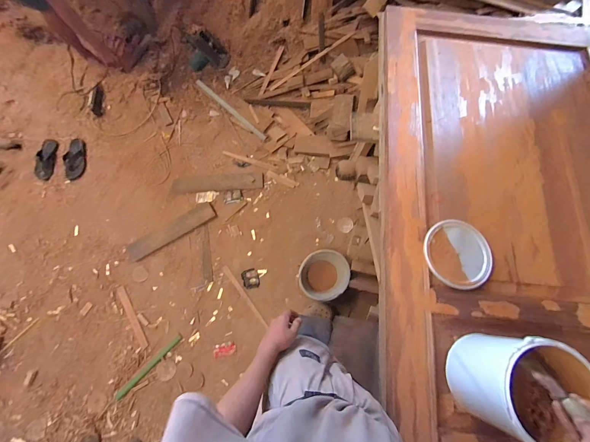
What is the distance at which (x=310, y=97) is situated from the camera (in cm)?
180.3

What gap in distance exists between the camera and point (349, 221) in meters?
1.604

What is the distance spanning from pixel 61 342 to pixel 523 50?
2455 mm

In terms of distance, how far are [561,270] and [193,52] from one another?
2.319m

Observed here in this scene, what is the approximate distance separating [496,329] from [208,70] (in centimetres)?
218.9

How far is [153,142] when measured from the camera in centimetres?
182.2

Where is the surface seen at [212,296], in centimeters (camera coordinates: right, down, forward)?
(-46.4, 42.5, 155.1)

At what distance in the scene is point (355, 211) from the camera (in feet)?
5.276

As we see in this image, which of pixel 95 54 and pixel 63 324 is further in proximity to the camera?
pixel 95 54

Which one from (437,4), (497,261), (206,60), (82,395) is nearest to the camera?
(497,261)

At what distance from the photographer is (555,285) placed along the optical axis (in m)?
0.708

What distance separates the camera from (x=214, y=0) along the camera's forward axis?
1942mm

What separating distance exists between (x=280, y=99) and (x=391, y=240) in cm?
144.5

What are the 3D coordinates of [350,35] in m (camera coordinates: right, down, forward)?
(0.345, -1.159, 1.725)

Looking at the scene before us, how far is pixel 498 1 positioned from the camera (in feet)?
4.173

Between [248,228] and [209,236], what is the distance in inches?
9.33

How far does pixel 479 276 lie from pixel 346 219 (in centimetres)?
93.4

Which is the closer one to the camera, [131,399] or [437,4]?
[437,4]

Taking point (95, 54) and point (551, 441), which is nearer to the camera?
point (551, 441)

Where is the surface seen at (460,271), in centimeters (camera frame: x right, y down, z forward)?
(42.7, 13.1, 71.4)

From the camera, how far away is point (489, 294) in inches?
27.94

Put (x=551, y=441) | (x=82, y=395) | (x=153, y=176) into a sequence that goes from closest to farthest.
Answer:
1. (x=551, y=441)
2. (x=82, y=395)
3. (x=153, y=176)

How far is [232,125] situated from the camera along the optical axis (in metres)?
1.857
